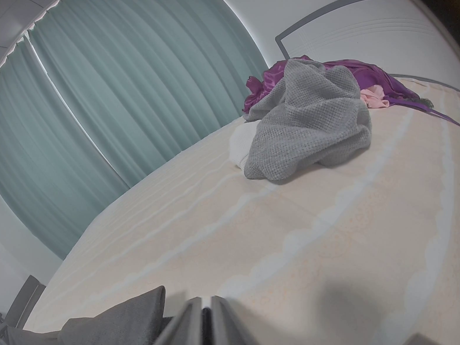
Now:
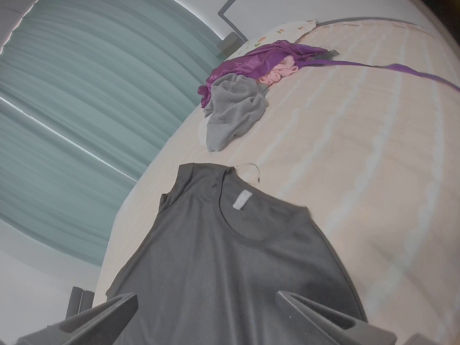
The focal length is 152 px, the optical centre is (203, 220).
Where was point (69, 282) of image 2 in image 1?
[27, 268]
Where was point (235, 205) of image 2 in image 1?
out of view
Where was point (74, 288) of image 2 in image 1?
[30, 277]
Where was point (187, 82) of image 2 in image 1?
[221, 100]
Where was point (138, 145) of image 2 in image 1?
[146, 149]
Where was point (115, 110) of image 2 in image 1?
[134, 102]
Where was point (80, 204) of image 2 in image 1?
[64, 190]
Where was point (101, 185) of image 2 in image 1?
[92, 178]
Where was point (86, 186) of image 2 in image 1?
[76, 174]
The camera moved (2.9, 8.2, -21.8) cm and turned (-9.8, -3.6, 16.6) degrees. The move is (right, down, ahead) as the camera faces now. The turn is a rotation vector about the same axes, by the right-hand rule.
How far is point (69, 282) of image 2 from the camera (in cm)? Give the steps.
Same point in image 1: (27, 268)
Lens distortion: too large to triangulate
Depth ~ 161.8 cm
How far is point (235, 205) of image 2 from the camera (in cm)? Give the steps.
Same point in image 1: out of view, so can't triangulate
Depth ~ 22.9 cm
